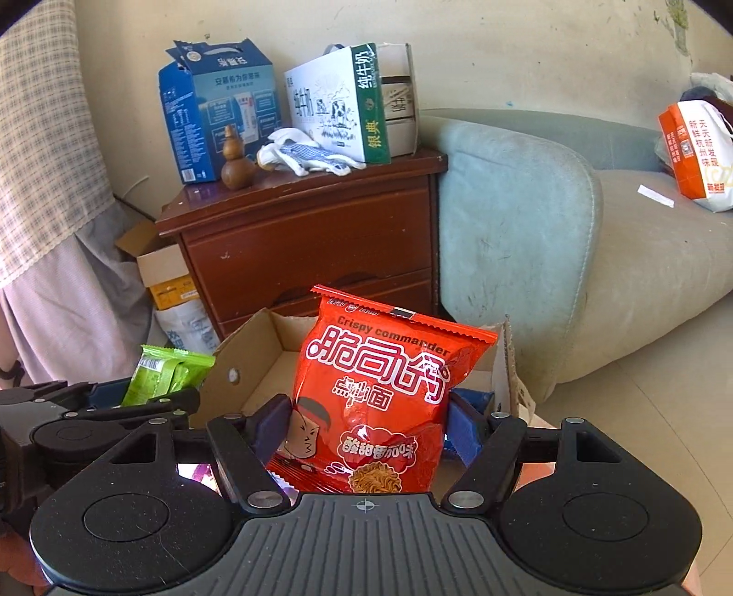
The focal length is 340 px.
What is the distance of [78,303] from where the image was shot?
0.497m

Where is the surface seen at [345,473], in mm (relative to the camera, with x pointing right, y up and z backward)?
(-8, -63, -112)

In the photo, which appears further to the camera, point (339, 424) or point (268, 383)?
point (268, 383)

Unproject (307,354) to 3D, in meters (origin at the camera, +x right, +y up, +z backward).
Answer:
(-0.024, -0.023, -0.135)

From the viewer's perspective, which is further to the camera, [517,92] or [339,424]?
[517,92]

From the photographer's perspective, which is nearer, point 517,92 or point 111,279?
point 111,279

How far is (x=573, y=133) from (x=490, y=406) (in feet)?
3.529

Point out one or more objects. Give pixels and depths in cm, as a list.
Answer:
- open box (256, 371): 38.1 cm
- red noodle-snack bag (389, 394): 11.8 cm

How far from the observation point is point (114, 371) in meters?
0.580

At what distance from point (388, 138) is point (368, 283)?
26.5cm

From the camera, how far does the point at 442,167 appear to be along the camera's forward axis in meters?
0.537

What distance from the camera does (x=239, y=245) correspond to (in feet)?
1.718

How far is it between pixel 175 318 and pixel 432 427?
72.6 cm

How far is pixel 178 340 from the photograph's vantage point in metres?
0.717

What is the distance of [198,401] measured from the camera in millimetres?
191

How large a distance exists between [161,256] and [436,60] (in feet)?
2.771

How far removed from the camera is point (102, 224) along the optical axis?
0.544 meters

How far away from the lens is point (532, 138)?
35.1cm
